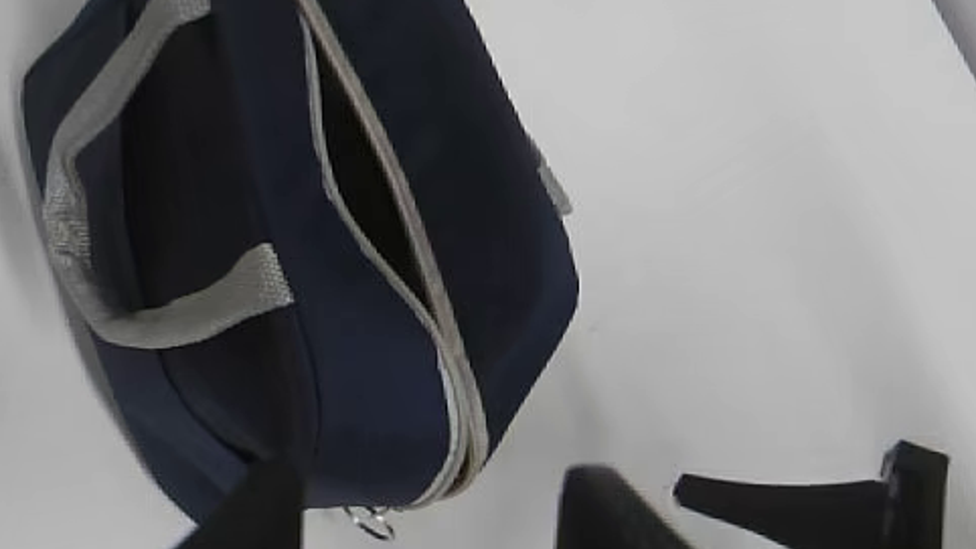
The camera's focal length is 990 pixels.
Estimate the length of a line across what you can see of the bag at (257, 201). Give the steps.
Real size ~ 18.6 cm
Endpoints: (61, 284), (507, 97)
Size in the image = sqrt((507 - 61)**2 + (284 - 97)**2) = 484 px
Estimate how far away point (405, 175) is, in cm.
37.4
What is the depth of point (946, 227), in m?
0.724
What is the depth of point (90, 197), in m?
0.390
